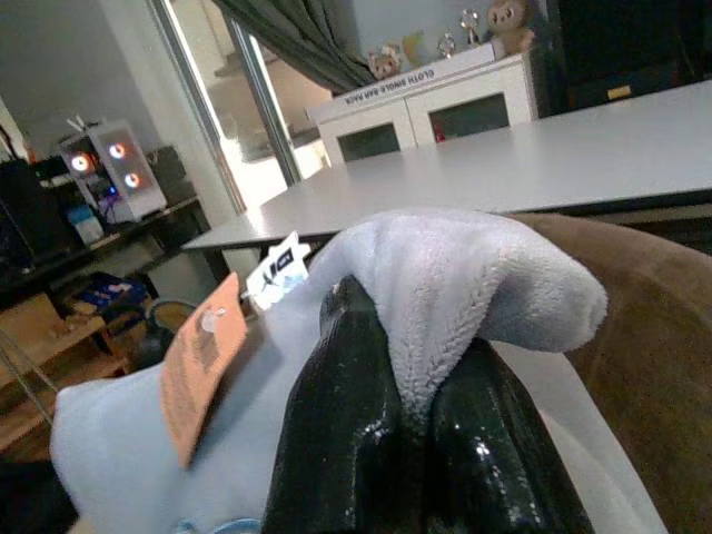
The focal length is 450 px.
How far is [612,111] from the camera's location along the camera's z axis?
0.965 metres

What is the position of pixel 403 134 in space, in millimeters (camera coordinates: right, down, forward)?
(137, -384, 1341)

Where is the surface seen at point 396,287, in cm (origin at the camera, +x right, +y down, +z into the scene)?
(0.6, 0.4, 7.1)

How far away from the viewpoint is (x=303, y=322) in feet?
0.371

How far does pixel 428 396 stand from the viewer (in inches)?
2.46

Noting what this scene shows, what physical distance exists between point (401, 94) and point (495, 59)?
27.3cm

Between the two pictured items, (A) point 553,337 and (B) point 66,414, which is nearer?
(A) point 553,337

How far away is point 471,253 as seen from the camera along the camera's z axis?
0.067m

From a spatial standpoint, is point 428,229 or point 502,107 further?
point 502,107

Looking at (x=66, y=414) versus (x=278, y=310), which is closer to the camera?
(x=278, y=310)

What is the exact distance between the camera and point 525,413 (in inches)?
2.41

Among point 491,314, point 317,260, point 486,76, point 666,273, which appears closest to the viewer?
point 491,314

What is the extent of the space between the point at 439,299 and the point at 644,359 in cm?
45.9

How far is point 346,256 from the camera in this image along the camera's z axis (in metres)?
0.093

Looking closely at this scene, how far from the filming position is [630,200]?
0.585m

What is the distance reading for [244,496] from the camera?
0.364 ft

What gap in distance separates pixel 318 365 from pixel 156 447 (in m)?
0.089

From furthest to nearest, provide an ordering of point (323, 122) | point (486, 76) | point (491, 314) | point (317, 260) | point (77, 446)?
point (323, 122)
point (486, 76)
point (77, 446)
point (317, 260)
point (491, 314)

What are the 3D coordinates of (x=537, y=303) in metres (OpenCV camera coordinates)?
(0.028, 0.006, 0.070)

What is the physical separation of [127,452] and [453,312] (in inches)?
4.67

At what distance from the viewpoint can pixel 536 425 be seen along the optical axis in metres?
0.061

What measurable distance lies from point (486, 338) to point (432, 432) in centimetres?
2.2

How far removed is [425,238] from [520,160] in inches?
34.17
